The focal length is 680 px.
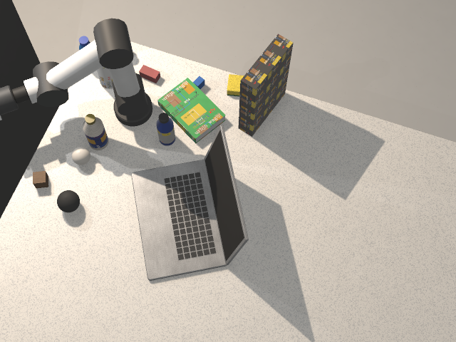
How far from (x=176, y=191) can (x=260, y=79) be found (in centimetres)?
43.4

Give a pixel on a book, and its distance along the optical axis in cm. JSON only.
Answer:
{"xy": [192, 110], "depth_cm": 213.8}

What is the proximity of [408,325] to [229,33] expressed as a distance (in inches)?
71.76

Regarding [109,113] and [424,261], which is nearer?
[424,261]

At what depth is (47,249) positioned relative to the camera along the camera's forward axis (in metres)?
1.986

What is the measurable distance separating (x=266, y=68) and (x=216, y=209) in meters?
0.443

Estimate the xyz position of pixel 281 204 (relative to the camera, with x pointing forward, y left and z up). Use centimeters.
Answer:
(204.7, -16.3, -10.3)

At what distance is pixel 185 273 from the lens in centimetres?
194.9

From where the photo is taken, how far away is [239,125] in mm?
2124

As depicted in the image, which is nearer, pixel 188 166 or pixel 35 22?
pixel 188 166

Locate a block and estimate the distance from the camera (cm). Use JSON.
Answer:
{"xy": [149, 74], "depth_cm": 219.5}

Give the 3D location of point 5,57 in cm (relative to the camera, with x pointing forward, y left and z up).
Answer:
(241.8, 79.8, 40.7)

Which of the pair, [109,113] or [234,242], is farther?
[109,113]

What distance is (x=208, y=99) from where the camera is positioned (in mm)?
2155

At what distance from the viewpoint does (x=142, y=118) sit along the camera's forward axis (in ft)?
6.978

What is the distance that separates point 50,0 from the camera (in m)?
3.335

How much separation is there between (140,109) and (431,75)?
1661mm

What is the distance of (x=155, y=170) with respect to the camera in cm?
207.7

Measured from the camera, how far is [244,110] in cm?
202.2
